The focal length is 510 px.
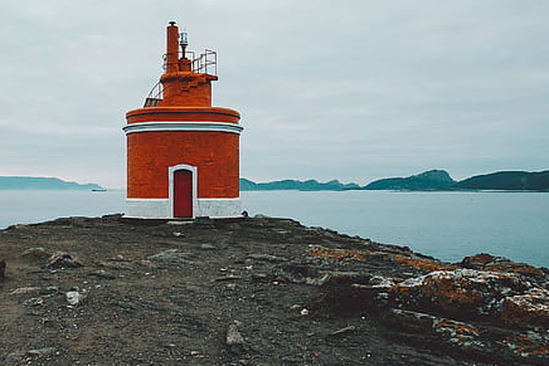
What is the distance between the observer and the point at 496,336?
276 inches

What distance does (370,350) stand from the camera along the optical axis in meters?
6.90

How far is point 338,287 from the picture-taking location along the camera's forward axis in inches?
351

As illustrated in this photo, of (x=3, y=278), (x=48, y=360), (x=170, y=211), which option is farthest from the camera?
(x=170, y=211)

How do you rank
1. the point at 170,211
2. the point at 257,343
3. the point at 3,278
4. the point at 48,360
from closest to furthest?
the point at 48,360 → the point at 257,343 → the point at 3,278 → the point at 170,211

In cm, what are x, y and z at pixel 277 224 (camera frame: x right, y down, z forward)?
(-1, 158, 1971)

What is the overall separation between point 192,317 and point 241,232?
9.56 metres

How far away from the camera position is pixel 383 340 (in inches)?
284

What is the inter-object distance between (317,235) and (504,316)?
33.1 feet

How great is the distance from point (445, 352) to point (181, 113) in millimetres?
14670

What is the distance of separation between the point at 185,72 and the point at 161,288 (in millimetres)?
13523

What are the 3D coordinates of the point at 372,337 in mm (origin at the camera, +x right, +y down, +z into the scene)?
(1254, 2095, 7289)

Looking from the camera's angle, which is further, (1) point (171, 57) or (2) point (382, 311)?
(1) point (171, 57)

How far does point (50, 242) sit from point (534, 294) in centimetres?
1162

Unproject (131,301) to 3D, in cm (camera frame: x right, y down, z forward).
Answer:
(-252, 207, 860)

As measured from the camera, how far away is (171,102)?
20.7 metres

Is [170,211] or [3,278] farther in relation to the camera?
[170,211]

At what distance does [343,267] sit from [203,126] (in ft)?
33.7

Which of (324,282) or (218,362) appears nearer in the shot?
(218,362)

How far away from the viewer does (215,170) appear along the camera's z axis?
20.2 m

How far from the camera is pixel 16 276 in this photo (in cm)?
944

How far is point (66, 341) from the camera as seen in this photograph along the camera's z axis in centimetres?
660

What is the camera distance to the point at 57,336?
22.2ft
